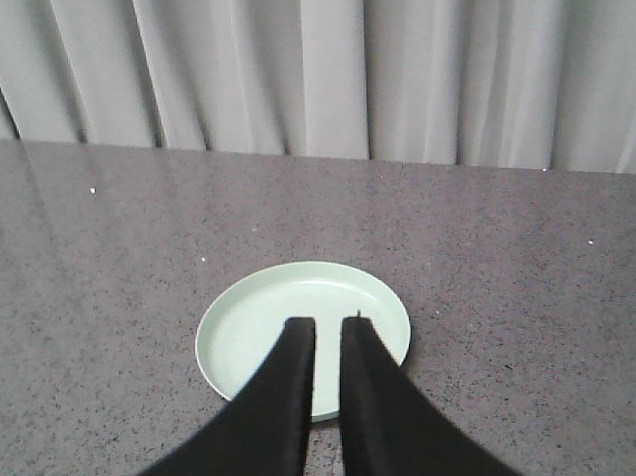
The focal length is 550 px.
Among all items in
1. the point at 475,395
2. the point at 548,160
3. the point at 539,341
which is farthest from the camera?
the point at 548,160

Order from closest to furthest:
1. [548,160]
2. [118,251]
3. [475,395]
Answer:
[475,395], [118,251], [548,160]

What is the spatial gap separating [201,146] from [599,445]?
63.1 centimetres

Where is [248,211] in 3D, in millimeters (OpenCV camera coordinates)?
(-83, -32, 659)

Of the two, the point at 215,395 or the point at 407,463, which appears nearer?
the point at 407,463

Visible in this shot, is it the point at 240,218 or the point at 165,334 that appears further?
the point at 240,218

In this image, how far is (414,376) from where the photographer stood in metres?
0.451

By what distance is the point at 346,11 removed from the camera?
67.8 centimetres

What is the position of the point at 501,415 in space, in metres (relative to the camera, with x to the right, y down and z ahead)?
(0.140, 0.135, 0.420)

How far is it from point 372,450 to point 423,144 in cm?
72.9

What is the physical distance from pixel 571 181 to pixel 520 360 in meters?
0.358

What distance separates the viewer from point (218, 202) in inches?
26.76

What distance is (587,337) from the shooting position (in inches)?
19.07

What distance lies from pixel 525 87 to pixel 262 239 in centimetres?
40.2

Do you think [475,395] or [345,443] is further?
[475,395]

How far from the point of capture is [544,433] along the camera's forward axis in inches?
16.03

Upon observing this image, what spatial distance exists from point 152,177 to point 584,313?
1.798 feet

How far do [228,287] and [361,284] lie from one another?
131mm

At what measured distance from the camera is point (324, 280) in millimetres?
551

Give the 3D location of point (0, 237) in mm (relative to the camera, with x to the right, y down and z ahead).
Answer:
(-365, -1, 644)

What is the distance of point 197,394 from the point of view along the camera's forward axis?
1.450 feet

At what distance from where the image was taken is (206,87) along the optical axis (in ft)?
2.536

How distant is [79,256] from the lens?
0.603 metres
